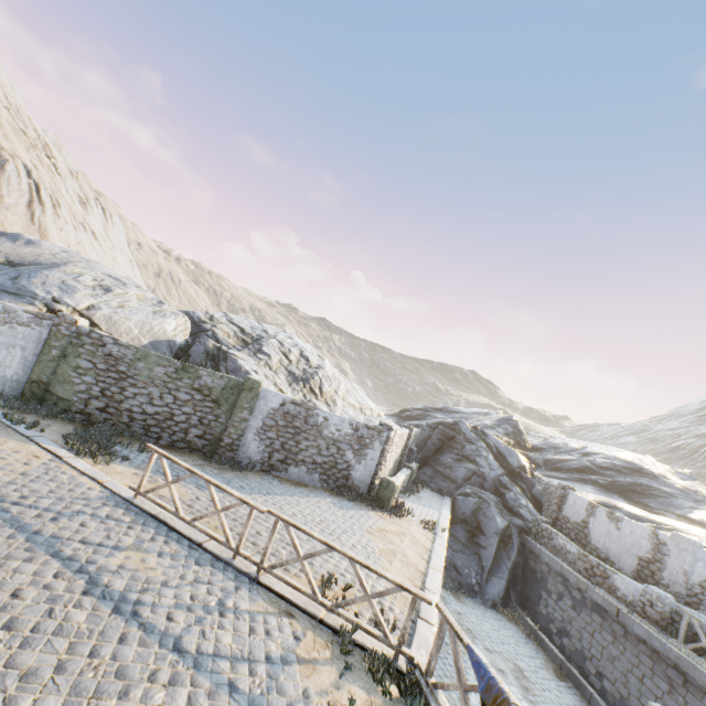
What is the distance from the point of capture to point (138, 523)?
7328 mm

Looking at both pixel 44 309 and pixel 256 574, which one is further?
pixel 44 309

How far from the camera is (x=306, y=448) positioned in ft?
45.7

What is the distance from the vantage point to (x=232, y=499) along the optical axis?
33.1 feet

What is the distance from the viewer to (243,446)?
13242mm

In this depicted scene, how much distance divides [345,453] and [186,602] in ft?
29.6

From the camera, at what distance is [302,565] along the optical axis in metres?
6.75

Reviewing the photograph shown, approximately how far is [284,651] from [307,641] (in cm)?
50

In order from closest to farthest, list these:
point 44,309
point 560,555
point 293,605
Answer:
point 293,605 → point 44,309 → point 560,555

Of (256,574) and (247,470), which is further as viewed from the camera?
(247,470)

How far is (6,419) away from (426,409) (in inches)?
1177

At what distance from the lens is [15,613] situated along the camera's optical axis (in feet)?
14.7

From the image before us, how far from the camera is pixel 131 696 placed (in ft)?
13.1

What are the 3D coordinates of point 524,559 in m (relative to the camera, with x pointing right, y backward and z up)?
(8.73, -17.97, -10.53)

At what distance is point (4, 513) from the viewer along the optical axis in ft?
20.3

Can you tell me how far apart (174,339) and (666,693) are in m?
21.5

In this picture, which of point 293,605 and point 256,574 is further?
point 256,574

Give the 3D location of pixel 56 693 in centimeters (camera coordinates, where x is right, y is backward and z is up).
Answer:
(-317, -377, -364)

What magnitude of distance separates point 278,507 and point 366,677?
5.73m

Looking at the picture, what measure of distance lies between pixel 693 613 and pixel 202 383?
18.7 m

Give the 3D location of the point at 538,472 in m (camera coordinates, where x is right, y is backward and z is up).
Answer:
(13.88, -26.36, -8.94)

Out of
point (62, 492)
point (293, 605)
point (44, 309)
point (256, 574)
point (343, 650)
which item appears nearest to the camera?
point (343, 650)

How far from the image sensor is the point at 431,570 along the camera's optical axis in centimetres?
982
